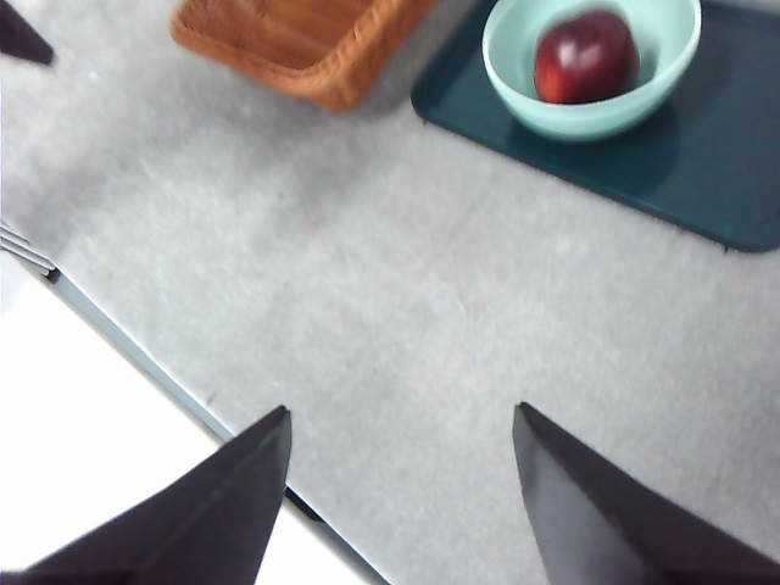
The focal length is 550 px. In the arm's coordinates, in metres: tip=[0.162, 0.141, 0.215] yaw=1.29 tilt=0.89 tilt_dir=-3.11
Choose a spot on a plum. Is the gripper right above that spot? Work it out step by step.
Plum: at (585, 56)
Spot straight below the gripper: (529, 506)
Error right in the image ≈ 0.063 m
Error up in the image ≈ 0.233 m
Image right, in the arm's axes = (cos(yaw), sin(yaw)) = (cos(1.29), sin(1.29)) = (0.277, 0.961)
Image up, in the arm's axes = (-sin(yaw), cos(yaw)) = (-0.961, 0.277)
Move = error right × image right + error up × image up = 0.063 × (0.277, 0.961) + 0.233 × (-0.961, 0.277) = (-0.206, 0.125) m
Goal = tip + move = (0.162, 0.141) + (-0.206, 0.125) = (-0.044, 0.266) m
Length of the move = √((-0.206)² + 0.125²) = 0.241 m
Lined up (within 0.02 m)? 0.241 ≥ 0.02, so no
